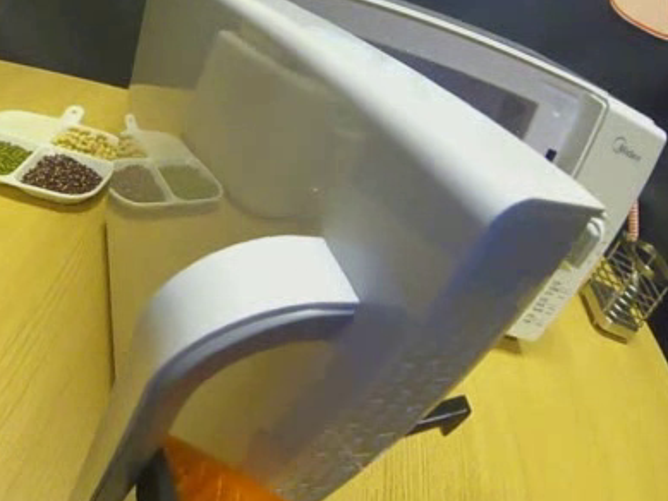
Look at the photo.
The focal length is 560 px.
From where this photo was taken, how far away is pixel (55, 208) in cm? -> Close to 42.0 cm.
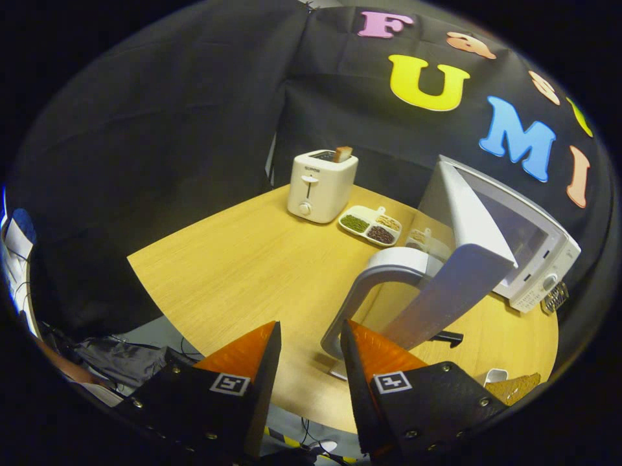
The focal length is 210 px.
From where this photo was taken, how far away is the white toaster at pixel (320, 187) in cm? -> Close to 45.3 cm.
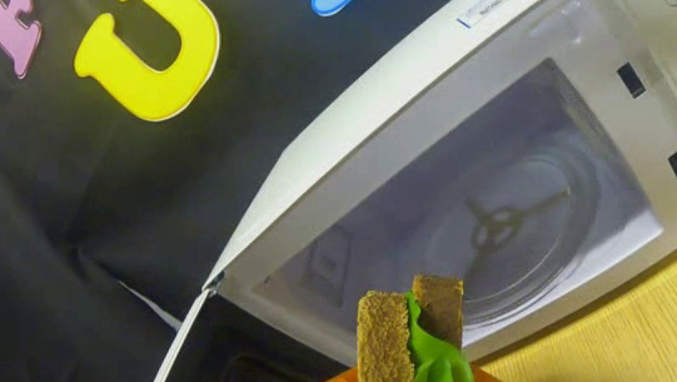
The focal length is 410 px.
From where this photo was taken, how far away is pixel (244, 33) in cm? -> Close to 62.7 cm.
